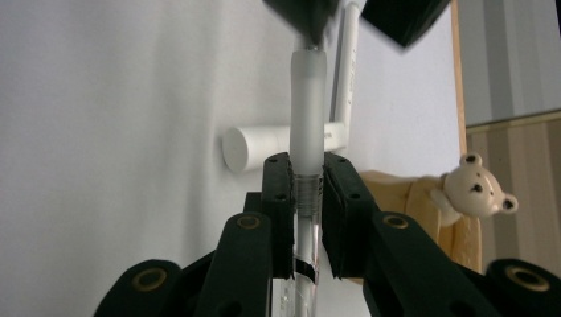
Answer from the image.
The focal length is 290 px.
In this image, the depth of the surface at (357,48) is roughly 26 cm.
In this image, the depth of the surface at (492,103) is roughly 125 cm.
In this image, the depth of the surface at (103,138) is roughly 13 cm.
